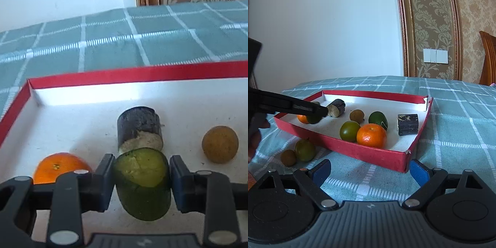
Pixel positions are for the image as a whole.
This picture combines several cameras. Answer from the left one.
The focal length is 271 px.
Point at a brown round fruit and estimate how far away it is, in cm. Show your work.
Position in the image: (220, 145)
Edges: (201, 144), (239, 144)
Apparent size = 239 − 201 = 38 px
Actual size ≈ 2.9 cm
Depth = focal length × actual size / apparent size = 271 × 2.9 / 38 = 20.7 cm
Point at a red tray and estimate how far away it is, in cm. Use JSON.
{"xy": [161, 73], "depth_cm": 27.6}
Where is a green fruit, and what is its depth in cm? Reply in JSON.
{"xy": [142, 184], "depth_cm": 13.2}
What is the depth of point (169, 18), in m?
0.51
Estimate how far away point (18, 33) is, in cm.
51.8
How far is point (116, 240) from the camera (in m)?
0.06
